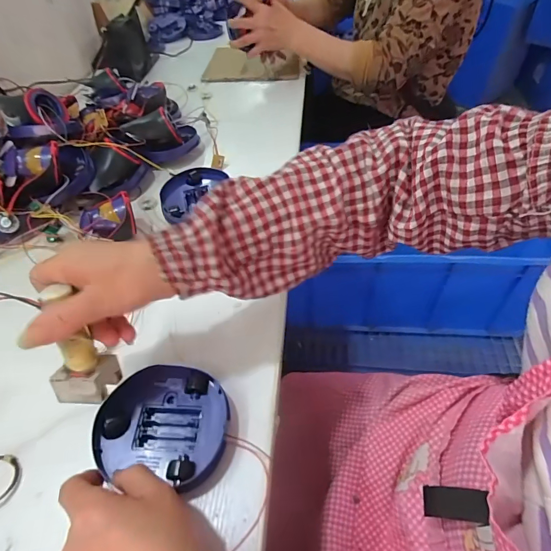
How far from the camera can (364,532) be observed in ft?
1.384

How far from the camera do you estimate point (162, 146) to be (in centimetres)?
60.9

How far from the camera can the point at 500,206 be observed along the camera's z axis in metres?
0.261

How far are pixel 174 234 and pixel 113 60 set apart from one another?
799 mm

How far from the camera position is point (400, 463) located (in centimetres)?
44.3

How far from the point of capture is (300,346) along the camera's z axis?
79.7 cm

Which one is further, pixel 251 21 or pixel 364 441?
pixel 251 21

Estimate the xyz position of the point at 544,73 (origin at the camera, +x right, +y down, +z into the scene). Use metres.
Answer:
(1.435, -1.074, 1.993)

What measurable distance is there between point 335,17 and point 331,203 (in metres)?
0.934

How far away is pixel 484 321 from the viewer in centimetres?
77.0

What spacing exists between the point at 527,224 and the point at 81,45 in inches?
41.92

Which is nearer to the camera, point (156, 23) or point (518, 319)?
point (518, 319)

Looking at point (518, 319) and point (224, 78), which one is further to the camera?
point (224, 78)

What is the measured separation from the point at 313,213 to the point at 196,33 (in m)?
1.037

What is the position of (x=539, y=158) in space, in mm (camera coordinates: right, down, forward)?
(167, -74, 236)

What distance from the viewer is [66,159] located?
54.4 centimetres

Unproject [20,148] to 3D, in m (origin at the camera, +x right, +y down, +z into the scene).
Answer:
(-0.341, -0.169, 0.500)

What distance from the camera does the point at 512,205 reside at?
0.257 m

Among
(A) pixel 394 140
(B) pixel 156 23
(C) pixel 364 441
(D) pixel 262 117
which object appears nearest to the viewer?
(A) pixel 394 140

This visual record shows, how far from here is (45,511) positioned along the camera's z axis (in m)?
0.306

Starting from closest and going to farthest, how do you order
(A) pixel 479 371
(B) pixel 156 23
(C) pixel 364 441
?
(C) pixel 364 441, (A) pixel 479 371, (B) pixel 156 23

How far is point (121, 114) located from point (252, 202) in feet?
1.699

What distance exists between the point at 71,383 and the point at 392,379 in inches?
15.86
